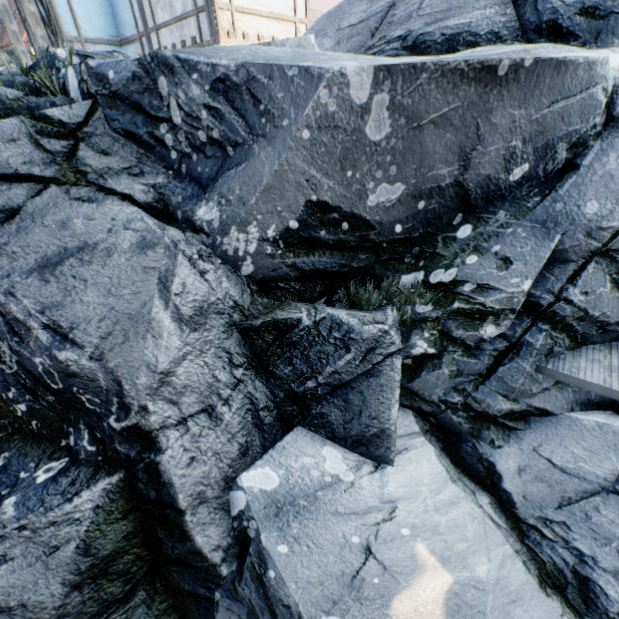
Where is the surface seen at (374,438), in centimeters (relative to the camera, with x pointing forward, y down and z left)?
(369, 149, -75)

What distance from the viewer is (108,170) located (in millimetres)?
3096

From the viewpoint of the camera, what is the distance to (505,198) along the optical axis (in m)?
3.54

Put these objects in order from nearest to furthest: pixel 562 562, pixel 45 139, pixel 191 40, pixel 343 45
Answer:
1. pixel 45 139
2. pixel 562 562
3. pixel 343 45
4. pixel 191 40

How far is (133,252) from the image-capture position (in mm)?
2957

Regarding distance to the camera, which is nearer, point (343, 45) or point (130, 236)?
point (130, 236)

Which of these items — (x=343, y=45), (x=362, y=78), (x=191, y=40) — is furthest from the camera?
(x=191, y=40)

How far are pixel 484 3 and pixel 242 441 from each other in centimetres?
616

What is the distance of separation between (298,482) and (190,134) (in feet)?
11.7

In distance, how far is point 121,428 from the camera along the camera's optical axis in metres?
2.87

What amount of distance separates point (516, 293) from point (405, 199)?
1.49m

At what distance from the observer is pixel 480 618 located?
3138mm

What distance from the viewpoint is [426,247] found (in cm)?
373

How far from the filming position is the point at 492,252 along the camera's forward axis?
11.3 ft

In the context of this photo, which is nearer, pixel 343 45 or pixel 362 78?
pixel 362 78

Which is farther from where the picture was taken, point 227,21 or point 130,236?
point 227,21

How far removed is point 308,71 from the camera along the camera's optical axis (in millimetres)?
2577

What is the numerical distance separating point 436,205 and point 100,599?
5.17 metres

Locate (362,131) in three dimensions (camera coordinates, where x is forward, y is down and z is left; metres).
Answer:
(2.86, -1.59, -0.47)

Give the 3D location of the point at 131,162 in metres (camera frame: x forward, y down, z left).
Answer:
(3.16, -1.45, 1.77)

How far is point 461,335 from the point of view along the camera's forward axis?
3839mm

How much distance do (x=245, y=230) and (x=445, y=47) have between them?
3.63 meters

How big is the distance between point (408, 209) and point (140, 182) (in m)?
2.74
